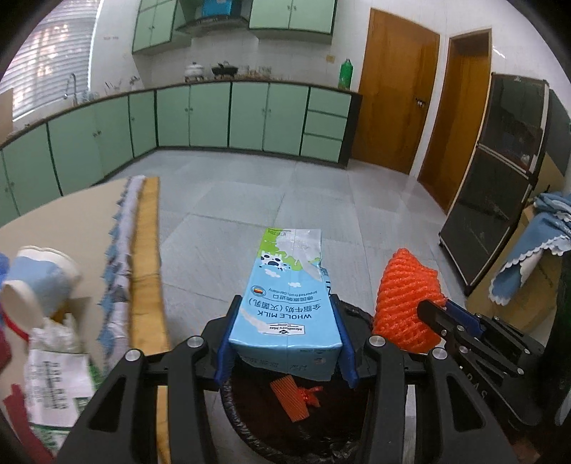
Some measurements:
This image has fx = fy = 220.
Question: What is the distance between the camera and the orange ridged scrap at (291,398)?
Answer: 459 mm

Question: How far apart are the blue-and-white fringed cloth at (123,250) and the light blue whole milk carton at (289,286) in real space, point to point?
Answer: 195 mm

Question: Which is closest to the camera between the surface at (128,121) and the black bag at (250,428)?
Answer: the black bag at (250,428)

Question: What is the depth value of the surface at (195,161)?
Answer: 1775 mm

Question: Straight-line distance, the orange ridged scrap at (291,398) to the wooden rail at (148,264)?
Answer: 481 mm

